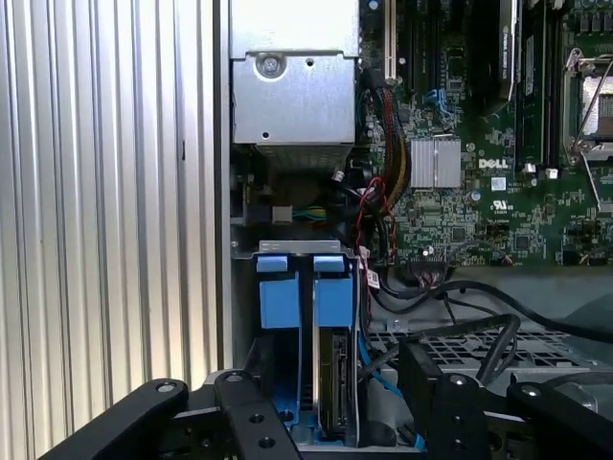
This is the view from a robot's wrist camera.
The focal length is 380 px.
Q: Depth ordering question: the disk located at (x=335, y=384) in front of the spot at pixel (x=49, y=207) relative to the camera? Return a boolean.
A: True
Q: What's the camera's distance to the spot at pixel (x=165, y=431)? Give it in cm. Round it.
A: 9 centimetres
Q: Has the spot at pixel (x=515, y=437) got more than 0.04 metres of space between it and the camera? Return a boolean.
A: True
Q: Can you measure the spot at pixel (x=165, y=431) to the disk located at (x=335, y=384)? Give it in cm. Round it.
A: 14 centimetres
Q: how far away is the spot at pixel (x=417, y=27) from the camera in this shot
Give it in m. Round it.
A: 0.33 metres
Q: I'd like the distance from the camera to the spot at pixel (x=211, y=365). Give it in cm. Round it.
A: 37 centimetres
